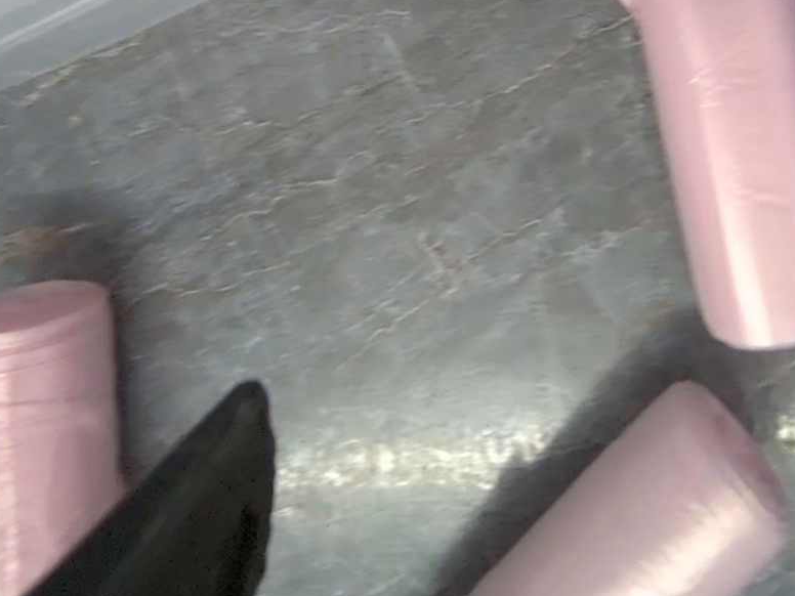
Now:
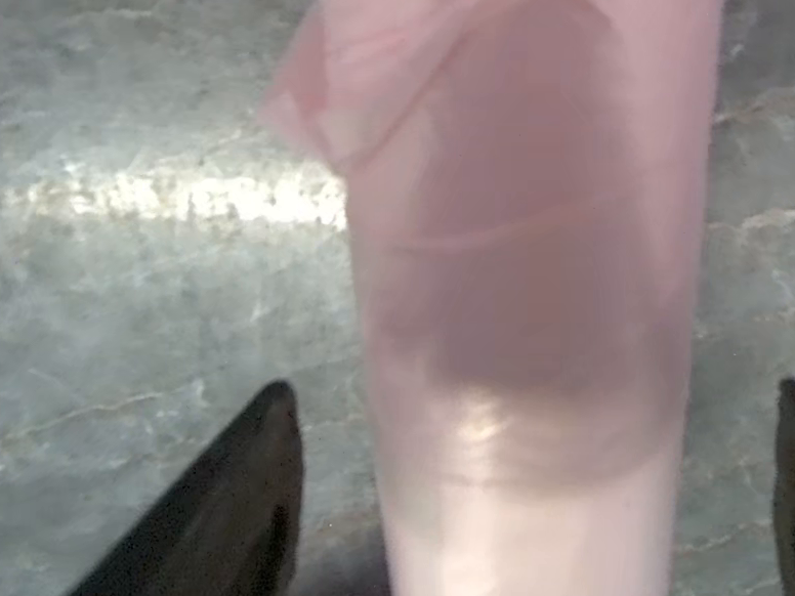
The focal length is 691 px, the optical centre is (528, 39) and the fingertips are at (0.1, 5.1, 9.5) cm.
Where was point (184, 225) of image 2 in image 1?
[550, 105]
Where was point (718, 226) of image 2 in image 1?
out of view
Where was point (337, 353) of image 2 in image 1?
[631, 176]
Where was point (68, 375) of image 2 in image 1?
[491, 214]
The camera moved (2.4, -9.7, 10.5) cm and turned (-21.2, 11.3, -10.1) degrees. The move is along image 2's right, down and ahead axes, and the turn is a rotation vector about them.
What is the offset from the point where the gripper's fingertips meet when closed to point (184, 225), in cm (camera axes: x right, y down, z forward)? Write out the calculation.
Same point in image 1: (550, 105)
Lens distortion: small
Corrected for the turn = (550, 105) rotated by (21.2, -11.3, 10.1) degrees = (421, -166)
Disparity in y = -166 - 225 = -391 px
Pixels from centre = -166 - 39 = -205 px
Depth = (focal length * move down - pixels from centre * move ahead) / disparity = (691 * (-9.7) - (-205) * 10.5) / (-391) = (-6702.7 - (-2152.5)) / (-391) = -4550.2 / (-391) = 11.6 cm
Right of the camera ≈ -5.8 cm
Down from the camera ≈ 2.9 cm
Offset = (right, down, depth) - fingertips = (-5.8, 2.9, 11.6) - (0.1, 5.1, 9.5) = (-5.9, -2.2, 2.1) cm
Would closing now pinch that exact spot? no
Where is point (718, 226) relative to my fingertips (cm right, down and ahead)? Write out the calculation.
Same point in image 1: out of view, so can't triangulate
Depth by eye ≈ 12.1 cm
Right of the camera ≈ 3.3 cm
Down from the camera ≈ 3.1 cm
Offset = (right, down, depth) - fingertips = (3.3, 3.1, 12.1) - (0.1, 5.1, 9.5) = (3.2, -2.0, 2.6) cm
Would closing now pinch that exact spot? no
